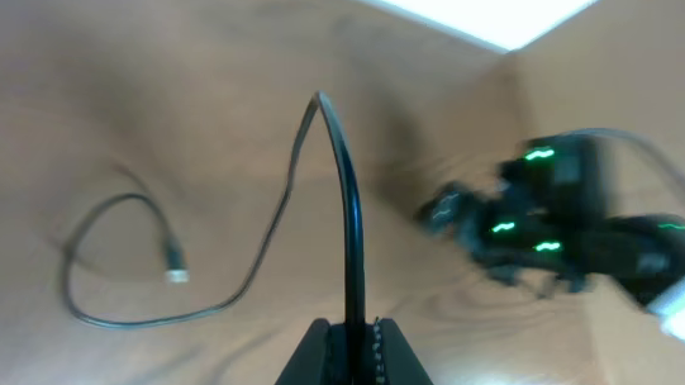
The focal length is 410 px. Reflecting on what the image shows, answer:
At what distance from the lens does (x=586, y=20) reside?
862 millimetres

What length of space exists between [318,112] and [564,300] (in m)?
0.642

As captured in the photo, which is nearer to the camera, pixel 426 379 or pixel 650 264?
pixel 426 379

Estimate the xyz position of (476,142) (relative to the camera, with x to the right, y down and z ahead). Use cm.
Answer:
(26.5, -9.8, 80.5)

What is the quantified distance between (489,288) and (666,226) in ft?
1.420

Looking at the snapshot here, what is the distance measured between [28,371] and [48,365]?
0.043 ft

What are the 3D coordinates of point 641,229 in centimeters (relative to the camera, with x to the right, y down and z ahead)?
(22.0, 2.8, 29.3)

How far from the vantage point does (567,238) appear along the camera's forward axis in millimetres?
342

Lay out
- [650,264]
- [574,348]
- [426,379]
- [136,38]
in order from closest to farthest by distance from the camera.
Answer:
[426,379] → [650,264] → [136,38] → [574,348]

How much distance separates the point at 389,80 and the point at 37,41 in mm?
480

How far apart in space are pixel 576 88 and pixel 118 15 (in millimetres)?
866

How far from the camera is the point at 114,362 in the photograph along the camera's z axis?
1.201 ft

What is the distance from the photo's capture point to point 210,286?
1.421 ft

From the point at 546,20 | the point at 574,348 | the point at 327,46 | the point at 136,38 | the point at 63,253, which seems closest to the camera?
the point at 63,253

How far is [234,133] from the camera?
0.500 m

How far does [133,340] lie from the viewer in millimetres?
379

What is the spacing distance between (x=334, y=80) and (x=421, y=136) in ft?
0.601

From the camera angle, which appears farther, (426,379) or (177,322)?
(177,322)

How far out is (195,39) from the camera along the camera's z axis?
505mm

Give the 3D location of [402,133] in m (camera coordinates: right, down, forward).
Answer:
(0.099, -0.097, 0.679)

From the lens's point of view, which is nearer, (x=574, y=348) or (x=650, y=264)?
(x=650, y=264)

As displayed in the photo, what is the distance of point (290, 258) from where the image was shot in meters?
0.495

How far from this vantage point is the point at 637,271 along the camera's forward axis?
11.28 inches
